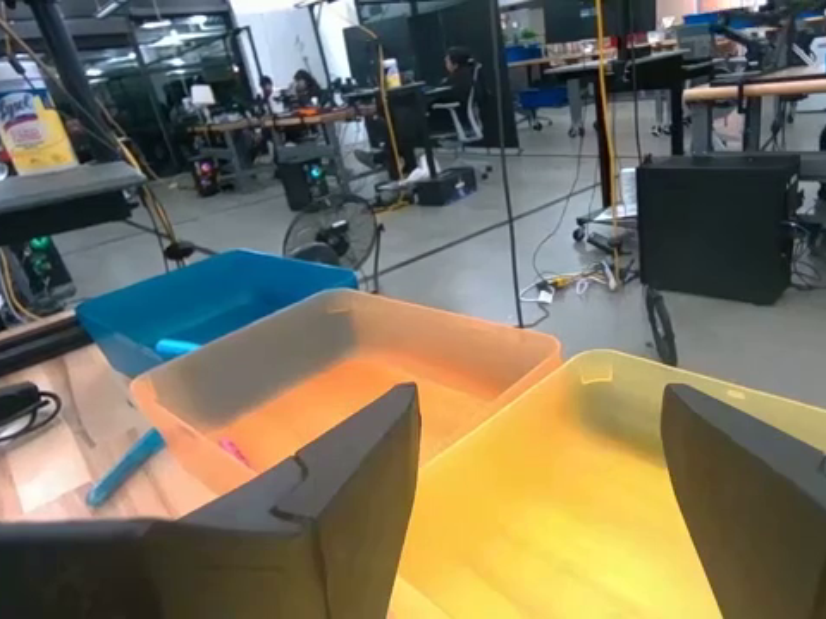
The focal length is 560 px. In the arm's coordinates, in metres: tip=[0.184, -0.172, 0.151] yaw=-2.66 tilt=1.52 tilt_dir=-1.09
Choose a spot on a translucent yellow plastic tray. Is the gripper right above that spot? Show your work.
Translucent yellow plastic tray: at (549, 535)
Spot straight below the gripper: below the image
Gap right in the image ≈ 0.000 m
Gap up in the image ≈ 0.133 m
Image right, in the arm's axes = (cos(yaw), sin(yaw)) = (cos(-2.66), sin(-2.66)) = (-0.886, -0.463)
Image up, in the arm's axes = (-sin(yaw), cos(yaw)) = (0.463, -0.886)
Move = gap right × image right + gap up × image up = 0.000 × (-0.886, -0.463) + 0.133 × (0.463, -0.886) = (0.062, -0.118) m
New position = tip + move = (0.184, -0.172) + (0.062, -0.118) = (0.246, -0.290) m
Distance to move = √(0.062² + (-0.118)²) = 0.133 m
Lined up (within 0.02 m)? 0.133 ≥ 0.02, so no
